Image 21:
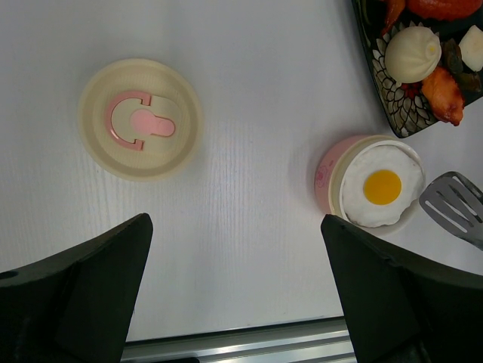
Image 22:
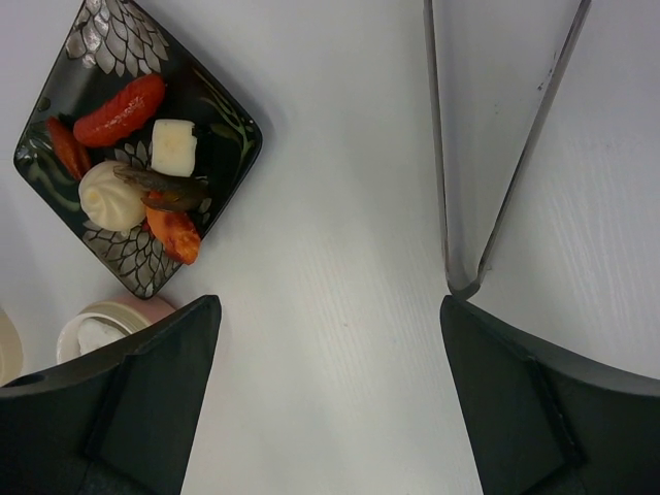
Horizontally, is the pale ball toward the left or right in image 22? left
